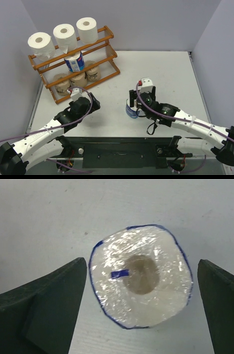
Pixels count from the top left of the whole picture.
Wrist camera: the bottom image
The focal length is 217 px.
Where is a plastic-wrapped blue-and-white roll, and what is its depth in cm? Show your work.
Location: (140, 275)
Edges: (119, 231), (162, 321)
Apparent size = √((162 - 119)² + (321 - 231)²) = 100 px
Physical size ≈ 10.2 cm
Depth = focal length × physical size / apparent size = 217 × 10.2 / 100 = 22.1 cm
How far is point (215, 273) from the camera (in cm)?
11.4
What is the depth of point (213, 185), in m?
0.365
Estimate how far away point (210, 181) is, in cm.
36.7
